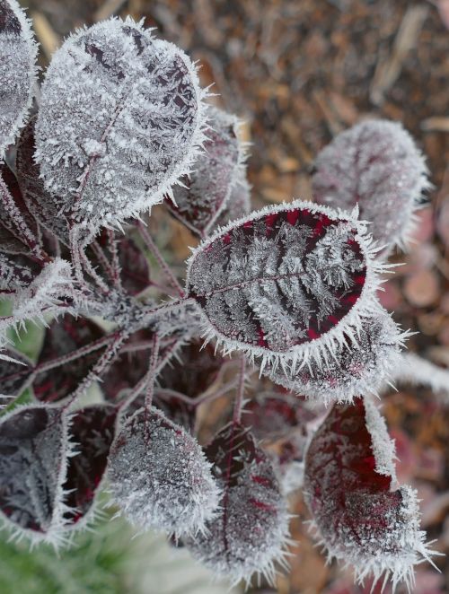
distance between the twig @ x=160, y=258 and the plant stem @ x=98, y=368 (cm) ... 4.1
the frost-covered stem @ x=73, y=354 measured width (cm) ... 0.2
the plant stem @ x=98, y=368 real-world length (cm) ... 2.6
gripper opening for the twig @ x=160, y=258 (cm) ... 0.2
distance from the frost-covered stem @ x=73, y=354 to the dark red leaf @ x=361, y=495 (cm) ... 8.3
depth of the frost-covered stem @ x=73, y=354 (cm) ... 24.1
